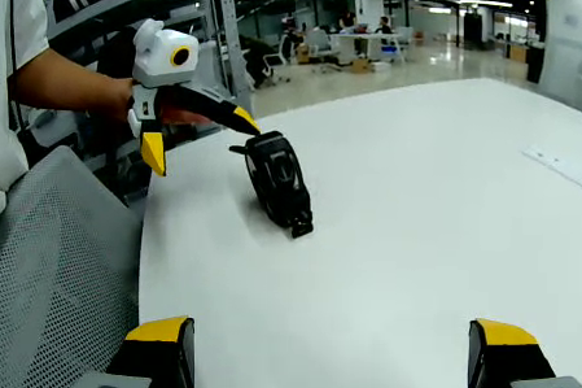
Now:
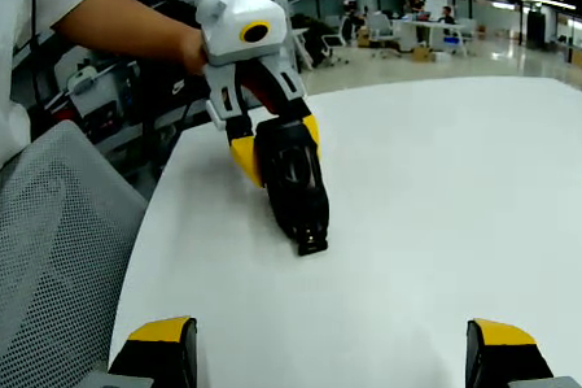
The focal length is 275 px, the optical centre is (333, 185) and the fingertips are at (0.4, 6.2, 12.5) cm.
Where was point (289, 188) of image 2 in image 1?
[280, 186]
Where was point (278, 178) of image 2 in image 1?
[271, 179]
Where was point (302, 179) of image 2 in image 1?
[291, 178]
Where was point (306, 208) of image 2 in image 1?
[291, 203]
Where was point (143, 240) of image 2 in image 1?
[146, 253]
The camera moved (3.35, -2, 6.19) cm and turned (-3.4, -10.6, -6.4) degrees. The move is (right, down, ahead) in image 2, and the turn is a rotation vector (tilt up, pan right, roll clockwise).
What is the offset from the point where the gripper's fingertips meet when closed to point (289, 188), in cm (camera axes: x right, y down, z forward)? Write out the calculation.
Same point in image 1: (280, 186)
Lens distortion: small
Corrected for the turn = (280, 186) rotated by (3.4, 10.6, 6.4) degrees = (332, 167)
Disparity in x = 332 - 289 = 43 px
Pixels from centre = 332 - 333 = -1 px
Depth = (focal length * move right - pixels from centre * move ahead) / disparity = (275 * 3.35 - (-1) * 6.19) / 43 = (921.25 - (-6.19)) / 43 = 927.44 / 43 = 21.6 cm
Right of the camera = (x - centre x) * depth / focal length = (289 - 333) * 21.6 / 275 = -3.5 cm
Down from the camera = (y - centre y) * depth / focal length = (188 - 185) * 21.6 / 275 = 0.2 cm
Offset = (right, down, depth) - fingertips = (-3.5, 0.2, 21.6) - (0.4, 6.2, 12.5) = (-3.9, -6.0, 9.1) cm
Between the fingers? no
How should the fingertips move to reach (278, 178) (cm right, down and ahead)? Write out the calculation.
Same point in image 1: (271, 179)
Lens distortion: small
Corrected for the turn = (271, 179) rotated by (3.4, 10.6, 6.4) degrees = (325, 159)
Disparity in x = 325 - 278 = 47 px
Pixels from centre = 325 - 333 = -8 px
Depth = (focal length * move right - pixels from centre * move ahead) / disparity = (275 * 3.35 - (-8) * 6.19) / 47 = (921.25 - (-49.52)) / 47 = 970.77 / 47 = 20.7 cm
Right of the camera = (x - centre x) * depth / focal length = (278 - 333) * 20.7 / 275 = -4.1 cm
Down from the camera = (y - centre y) * depth / focal length = (178 - 185) * 20.7 / 275 = -0.5 cm
Offset = (right, down, depth) - fingertips = (-4.1, -0.5, 20.7) - (0.4, 6.2, 12.5) = (-4.5, -6.7, 8.2) cm
Between the fingers? no
